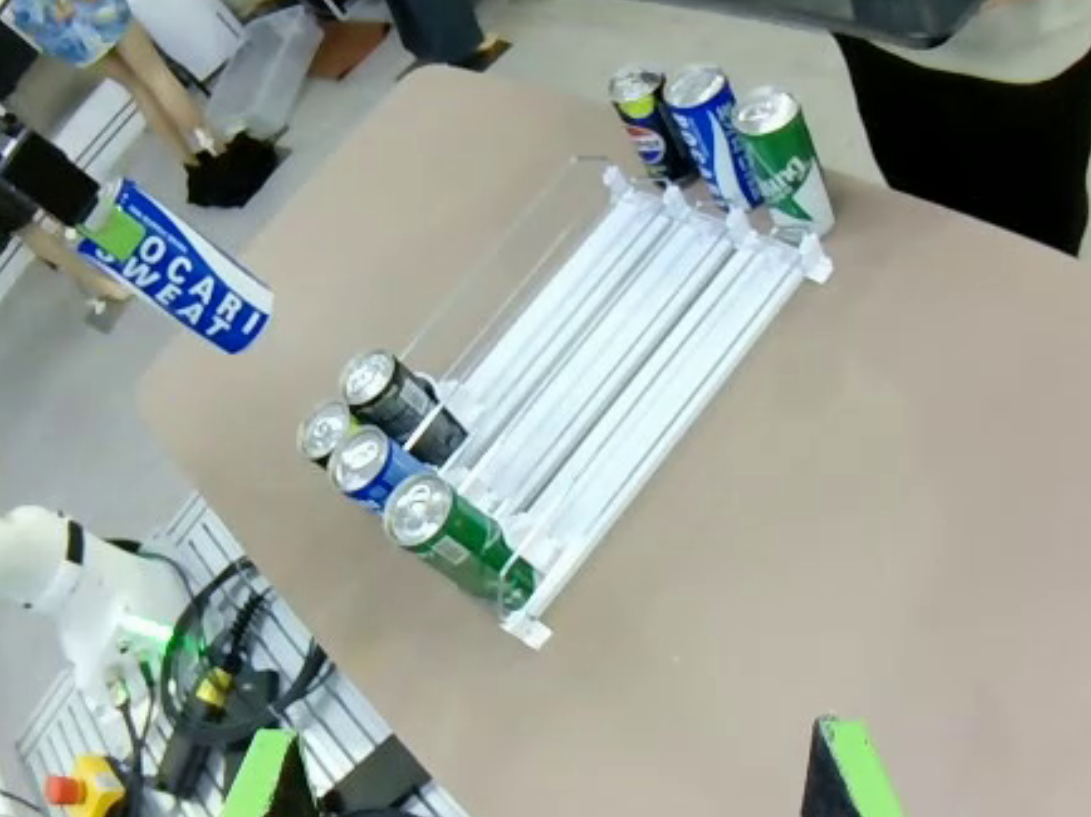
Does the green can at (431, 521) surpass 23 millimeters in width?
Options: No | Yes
Yes
